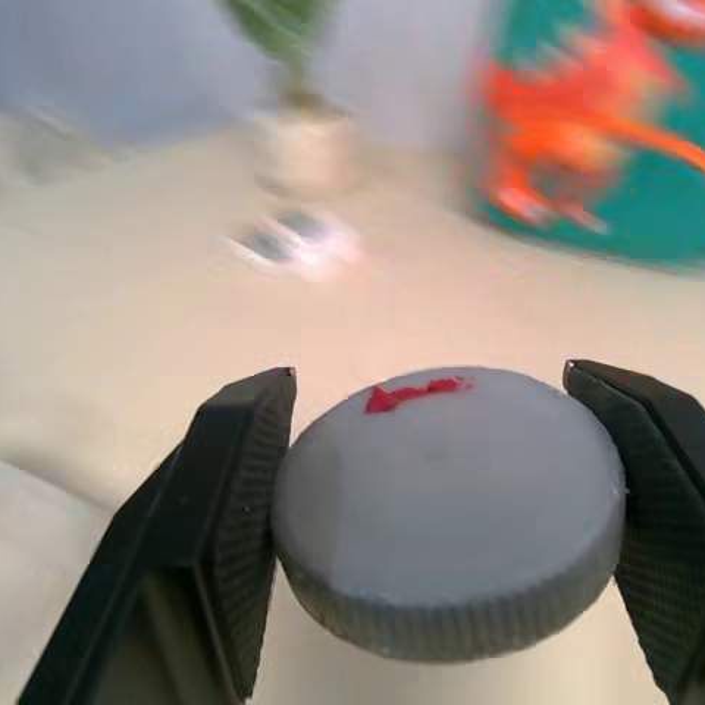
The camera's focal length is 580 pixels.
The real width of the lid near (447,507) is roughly 43 mm.
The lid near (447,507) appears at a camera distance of 69 mm.
